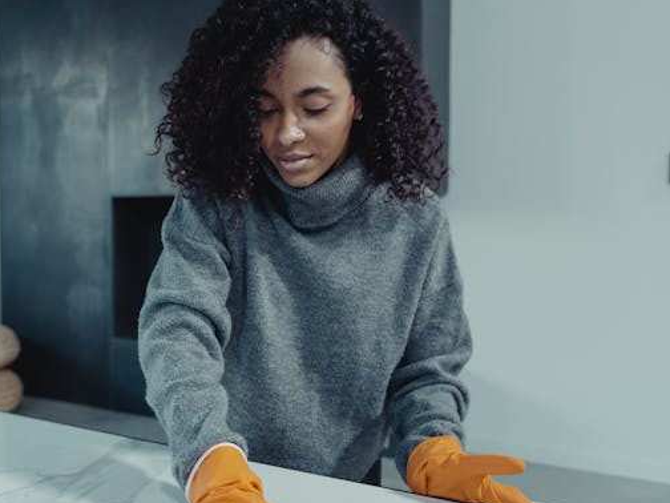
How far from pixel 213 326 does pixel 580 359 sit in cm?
152

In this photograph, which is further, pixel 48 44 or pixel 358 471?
pixel 48 44

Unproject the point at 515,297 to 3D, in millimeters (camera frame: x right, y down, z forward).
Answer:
(499, 128, 2262)

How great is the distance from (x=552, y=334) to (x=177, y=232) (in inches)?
59.6

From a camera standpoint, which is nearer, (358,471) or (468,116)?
(358,471)

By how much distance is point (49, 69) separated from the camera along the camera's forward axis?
9.49 ft

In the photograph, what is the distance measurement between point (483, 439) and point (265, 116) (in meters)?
1.64

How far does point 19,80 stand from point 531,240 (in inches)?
78.3

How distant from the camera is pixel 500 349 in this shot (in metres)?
2.29

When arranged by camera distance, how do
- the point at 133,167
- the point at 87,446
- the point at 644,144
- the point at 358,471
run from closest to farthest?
1. the point at 87,446
2. the point at 358,471
3. the point at 644,144
4. the point at 133,167

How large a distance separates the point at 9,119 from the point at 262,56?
2418 millimetres

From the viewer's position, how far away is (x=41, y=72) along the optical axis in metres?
2.92

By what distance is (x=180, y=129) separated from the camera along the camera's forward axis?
3.28ft

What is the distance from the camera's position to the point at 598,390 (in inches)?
85.4

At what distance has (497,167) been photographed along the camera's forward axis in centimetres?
228

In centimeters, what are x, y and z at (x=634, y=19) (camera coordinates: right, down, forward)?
(76, -59, 209)

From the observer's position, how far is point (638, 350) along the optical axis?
2.12 meters

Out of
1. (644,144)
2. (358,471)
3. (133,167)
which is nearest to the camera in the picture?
(358,471)

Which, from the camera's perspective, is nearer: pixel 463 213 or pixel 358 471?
pixel 358 471

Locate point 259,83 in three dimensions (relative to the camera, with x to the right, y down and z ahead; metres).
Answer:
(-0.09, -0.19, 0.91)

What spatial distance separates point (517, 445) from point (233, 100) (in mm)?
1654

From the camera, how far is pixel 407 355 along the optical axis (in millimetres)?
1010

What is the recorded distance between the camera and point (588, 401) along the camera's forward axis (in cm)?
219
